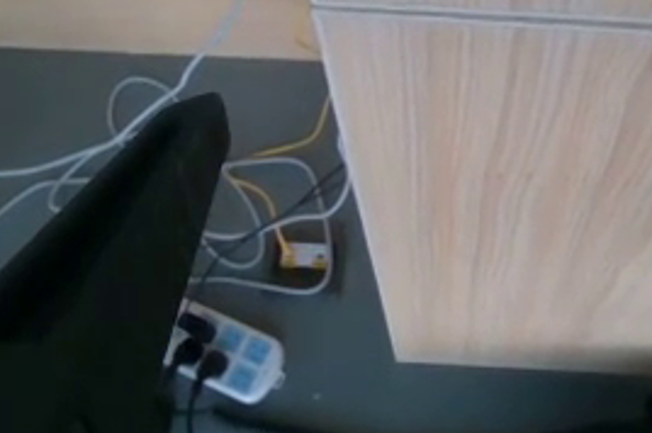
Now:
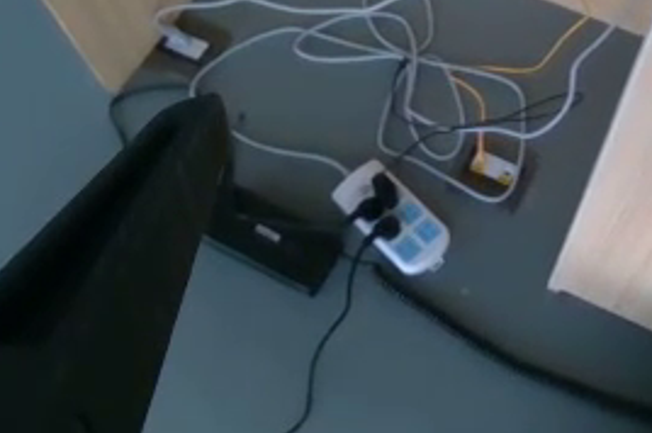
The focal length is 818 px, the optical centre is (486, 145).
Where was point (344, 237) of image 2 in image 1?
[171, 393]
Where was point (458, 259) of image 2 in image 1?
[299, 366]
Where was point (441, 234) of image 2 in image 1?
[272, 348]
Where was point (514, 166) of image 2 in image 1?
[325, 246]
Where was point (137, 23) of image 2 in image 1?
out of view
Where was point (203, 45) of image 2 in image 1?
out of view
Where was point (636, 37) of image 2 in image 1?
hidden
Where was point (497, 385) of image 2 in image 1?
out of view
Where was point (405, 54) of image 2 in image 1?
hidden
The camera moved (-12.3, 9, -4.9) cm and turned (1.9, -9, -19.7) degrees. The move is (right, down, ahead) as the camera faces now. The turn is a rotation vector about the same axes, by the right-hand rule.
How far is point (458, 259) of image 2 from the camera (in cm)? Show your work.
In image 1: (299, 366)
Lens distortion: small
Without the rotation = (299, 366) rotated by (-1.9, 9, 19.7) degrees = (361, 335)
Shift in x = 361 - 458 = -97 px
Pixels from centre = 361 - 486 = -125 px
Depth = (focal length * move right - pixels from centre * move ahead) / shift = (818 * (-12.3) - (-125) * (-4.9)) / (-97) = (-10061.4 - 612.5) / (-97) = -10673.9 / (-97) = 110.0 cm
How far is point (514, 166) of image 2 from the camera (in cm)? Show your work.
In image 1: (325, 246)
Lens distortion: small
Without the rotation = (325, 246) rotated by (-1.9, 9, 19.7) degrees = (424, 233)
Shift in x = 424 - 514 = -90 px
Pixels from centre = 424 - 486 = -62 px
Depth = (focal length * move right - pixels from centre * move ahead) / shift = (818 * (-12.3) - (-62) * (-4.9)) / (-90) = (-10061.4 - 303.8) / (-90) = -10365.2 / (-90) = 115.2 cm
